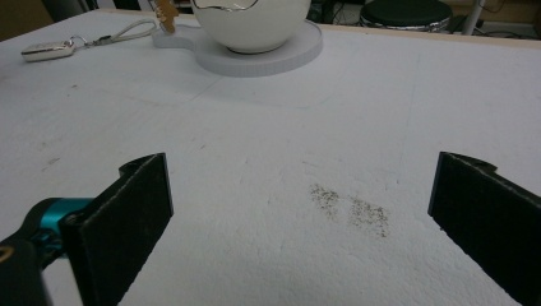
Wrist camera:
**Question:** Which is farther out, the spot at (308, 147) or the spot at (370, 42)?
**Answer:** The spot at (370, 42)

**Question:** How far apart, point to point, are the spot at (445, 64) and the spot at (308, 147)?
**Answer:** 199 mm

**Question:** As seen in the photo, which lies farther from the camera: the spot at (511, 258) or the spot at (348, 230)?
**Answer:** The spot at (348, 230)

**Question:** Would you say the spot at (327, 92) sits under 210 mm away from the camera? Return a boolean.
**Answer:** False

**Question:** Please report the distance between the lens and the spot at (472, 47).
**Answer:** 319 mm

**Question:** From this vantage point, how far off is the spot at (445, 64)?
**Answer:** 296 mm

